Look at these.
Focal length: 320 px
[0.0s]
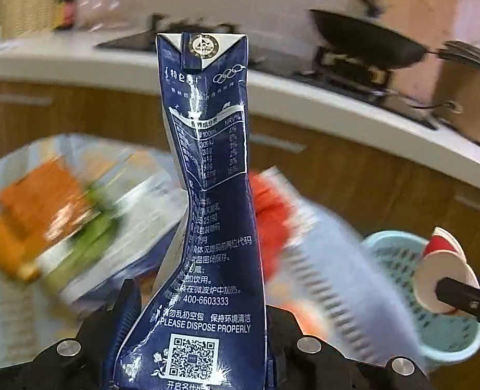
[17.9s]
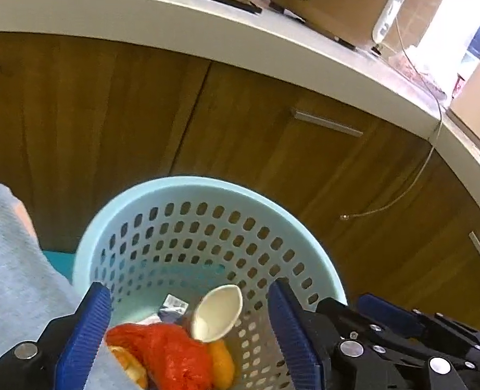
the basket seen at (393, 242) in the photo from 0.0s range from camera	0.54 metres
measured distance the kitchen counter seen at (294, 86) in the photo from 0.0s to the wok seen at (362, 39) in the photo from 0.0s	0.25 metres
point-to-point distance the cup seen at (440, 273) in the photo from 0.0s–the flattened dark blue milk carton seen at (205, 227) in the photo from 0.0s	0.20 metres
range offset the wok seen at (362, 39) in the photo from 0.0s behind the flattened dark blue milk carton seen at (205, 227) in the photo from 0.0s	0.50 metres
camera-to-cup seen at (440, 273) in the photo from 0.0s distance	0.20 metres
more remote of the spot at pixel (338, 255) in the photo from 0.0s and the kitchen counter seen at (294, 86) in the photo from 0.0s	the kitchen counter seen at (294, 86) in the photo from 0.0s
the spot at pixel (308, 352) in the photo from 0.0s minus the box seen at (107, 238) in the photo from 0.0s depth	-0.15 metres
